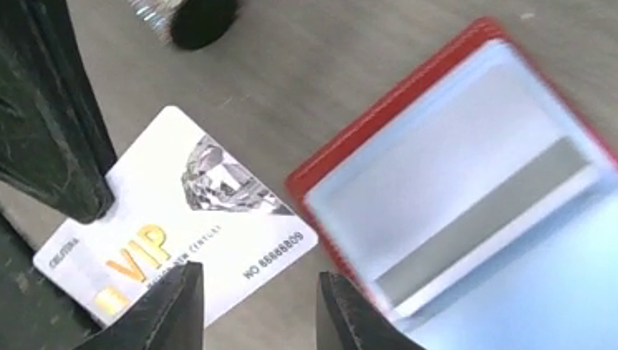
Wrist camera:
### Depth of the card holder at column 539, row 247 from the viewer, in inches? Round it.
10 inches

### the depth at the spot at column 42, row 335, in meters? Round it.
0.34 meters

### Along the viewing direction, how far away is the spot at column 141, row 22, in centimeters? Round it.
35 centimeters

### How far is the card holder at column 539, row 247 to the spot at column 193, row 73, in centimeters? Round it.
17 centimeters

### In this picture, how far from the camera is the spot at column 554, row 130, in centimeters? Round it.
25 centimeters

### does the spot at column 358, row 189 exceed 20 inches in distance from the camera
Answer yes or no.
no

